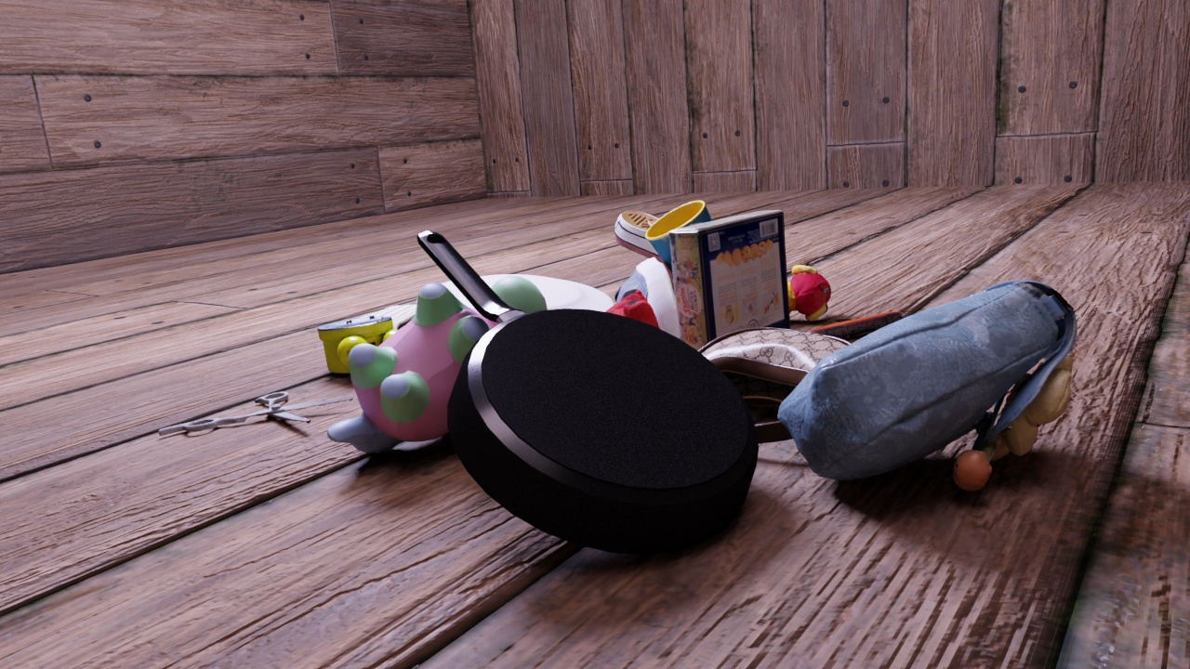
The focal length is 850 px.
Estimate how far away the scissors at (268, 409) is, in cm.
80.8
